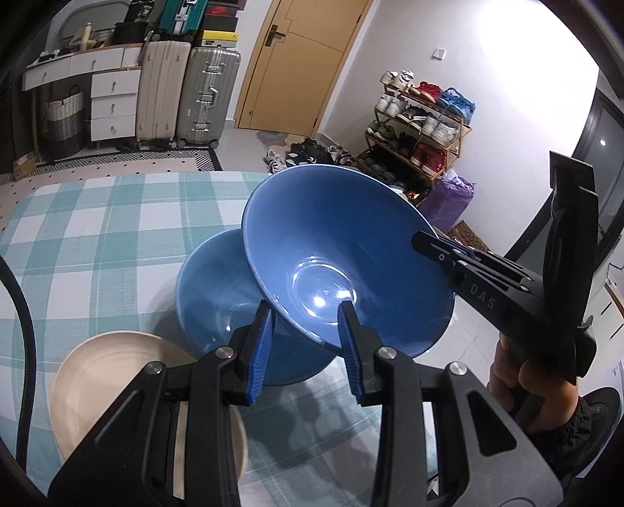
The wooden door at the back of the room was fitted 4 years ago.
Distance, point 150,169 to the blue bowl at pixel 335,250? Tell me briefly. -> Somewhere around 162.6 cm.
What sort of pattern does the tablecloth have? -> It has a checked pattern of pale blue-green and white squares.
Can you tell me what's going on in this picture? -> Black grippers are at work over a table where one blue bowl is tilted above another beside a cream dish, with suitcases and a shoe rack in the background.
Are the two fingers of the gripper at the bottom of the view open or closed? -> Open, with a gap between them.
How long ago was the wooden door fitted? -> 4 years ago
Compared to point 389,357, how much farther from the lens is the blue bowl at pixel 335,250? Tell me briefly. -> Roughly 13.8 cm farther from the camera.
